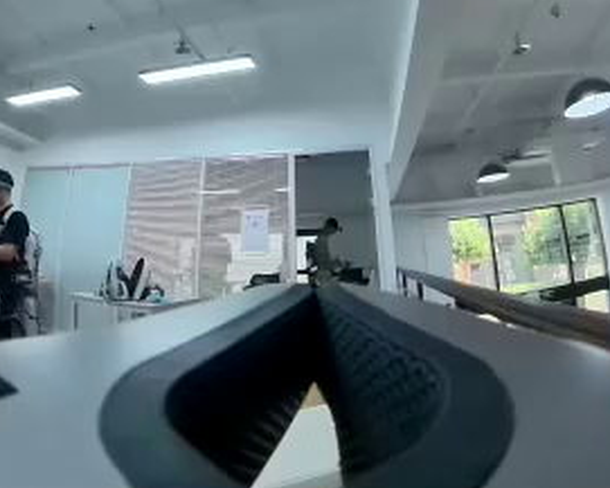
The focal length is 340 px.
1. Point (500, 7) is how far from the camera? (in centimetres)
262.7 centimetres.
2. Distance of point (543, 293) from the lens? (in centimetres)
614.6 centimetres.
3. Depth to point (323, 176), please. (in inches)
232.6 inches.
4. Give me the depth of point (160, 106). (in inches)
159.4 inches.
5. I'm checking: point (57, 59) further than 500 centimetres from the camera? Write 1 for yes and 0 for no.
0
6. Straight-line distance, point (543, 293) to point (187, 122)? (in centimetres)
706.1 centimetres.
